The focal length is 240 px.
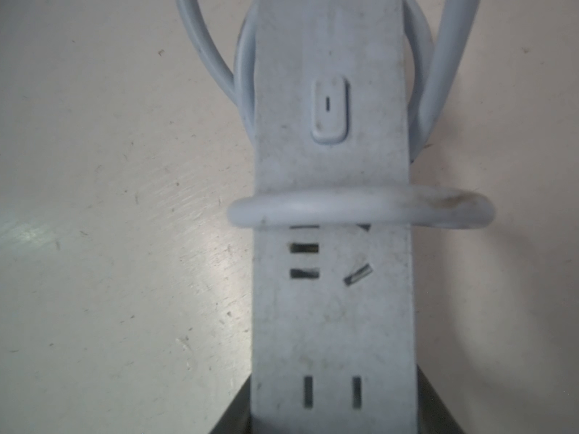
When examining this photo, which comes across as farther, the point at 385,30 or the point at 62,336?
the point at 62,336

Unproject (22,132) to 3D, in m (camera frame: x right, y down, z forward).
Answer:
(-0.144, -0.043, 0.148)

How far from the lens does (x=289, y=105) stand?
2.92 inches

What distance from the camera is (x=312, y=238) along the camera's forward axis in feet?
0.23

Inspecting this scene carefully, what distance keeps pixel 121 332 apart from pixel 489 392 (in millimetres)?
157

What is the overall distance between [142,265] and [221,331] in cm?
4.9

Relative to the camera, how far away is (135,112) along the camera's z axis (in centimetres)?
13.2

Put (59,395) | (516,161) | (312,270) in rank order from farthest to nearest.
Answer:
(59,395)
(516,161)
(312,270)

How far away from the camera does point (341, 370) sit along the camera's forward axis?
0.06 meters

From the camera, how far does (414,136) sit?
0.07 metres

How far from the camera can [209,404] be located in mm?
104

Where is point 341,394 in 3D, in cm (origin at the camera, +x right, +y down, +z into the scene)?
(1.4, 4.5, 6.4)

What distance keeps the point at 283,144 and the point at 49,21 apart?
175mm

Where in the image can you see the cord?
[360, 211]

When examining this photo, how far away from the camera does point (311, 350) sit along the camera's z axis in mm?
66

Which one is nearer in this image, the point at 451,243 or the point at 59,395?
the point at 451,243

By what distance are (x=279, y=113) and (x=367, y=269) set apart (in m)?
0.05

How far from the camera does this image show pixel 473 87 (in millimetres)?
101
